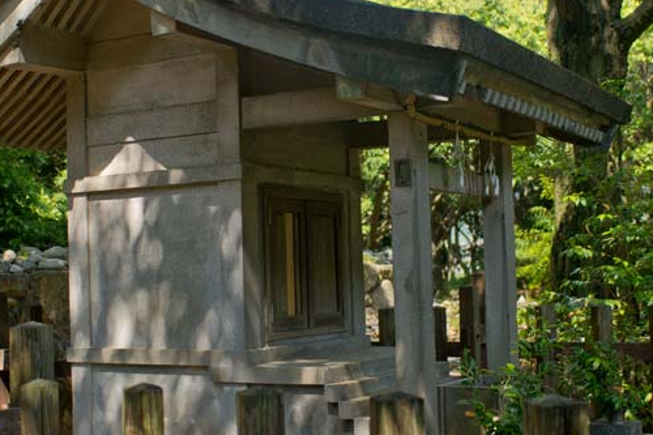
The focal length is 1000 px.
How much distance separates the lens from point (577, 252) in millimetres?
11213

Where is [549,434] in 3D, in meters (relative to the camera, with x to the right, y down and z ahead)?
(0.53, 0.52, 2.40)

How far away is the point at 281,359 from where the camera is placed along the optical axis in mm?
5768

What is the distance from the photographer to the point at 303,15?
468 cm

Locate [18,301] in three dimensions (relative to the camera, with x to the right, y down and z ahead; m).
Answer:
(-3.14, 0.85, 10.20)

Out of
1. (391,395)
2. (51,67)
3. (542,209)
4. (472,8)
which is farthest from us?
(472,8)

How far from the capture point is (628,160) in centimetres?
1225

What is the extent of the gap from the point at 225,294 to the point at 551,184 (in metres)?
8.49

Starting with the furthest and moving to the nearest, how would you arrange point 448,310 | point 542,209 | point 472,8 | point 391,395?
point 472,8 > point 448,310 > point 542,209 > point 391,395

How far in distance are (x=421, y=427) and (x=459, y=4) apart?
23.5 metres

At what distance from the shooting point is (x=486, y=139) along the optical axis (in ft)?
22.0

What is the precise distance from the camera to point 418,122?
5334 mm

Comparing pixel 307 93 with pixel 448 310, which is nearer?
pixel 307 93

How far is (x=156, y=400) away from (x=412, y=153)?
262cm

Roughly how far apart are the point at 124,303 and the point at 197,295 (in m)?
0.53

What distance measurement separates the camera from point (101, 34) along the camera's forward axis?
6000mm

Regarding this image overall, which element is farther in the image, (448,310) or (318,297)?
(448,310)

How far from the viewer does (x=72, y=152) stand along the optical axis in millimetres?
6098

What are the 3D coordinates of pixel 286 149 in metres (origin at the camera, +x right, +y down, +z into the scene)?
(-0.25, -0.42, 6.16)

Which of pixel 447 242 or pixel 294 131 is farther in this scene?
pixel 447 242

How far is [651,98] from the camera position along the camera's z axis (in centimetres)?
2180

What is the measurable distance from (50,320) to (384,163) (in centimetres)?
1471

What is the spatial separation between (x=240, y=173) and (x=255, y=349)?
0.97 m
